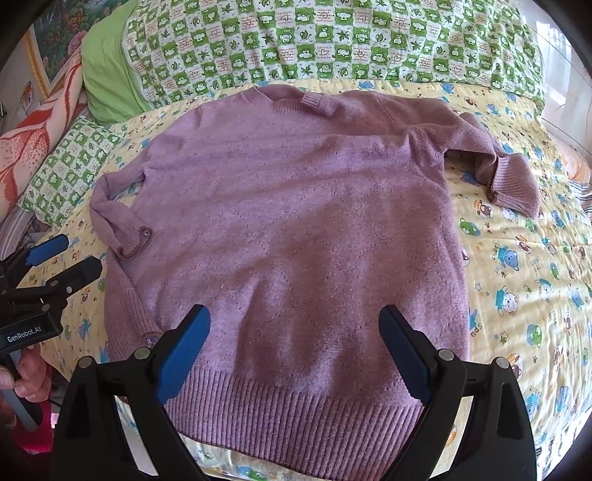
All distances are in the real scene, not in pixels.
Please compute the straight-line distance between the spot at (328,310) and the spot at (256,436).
About 0.126m.

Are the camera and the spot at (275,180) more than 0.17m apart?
Yes.

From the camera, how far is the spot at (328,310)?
About 0.178m.

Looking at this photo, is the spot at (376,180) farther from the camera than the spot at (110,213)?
No.

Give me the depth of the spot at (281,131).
About 0.347m.

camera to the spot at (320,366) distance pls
About 0.150m.

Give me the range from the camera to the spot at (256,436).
About 0.134m.

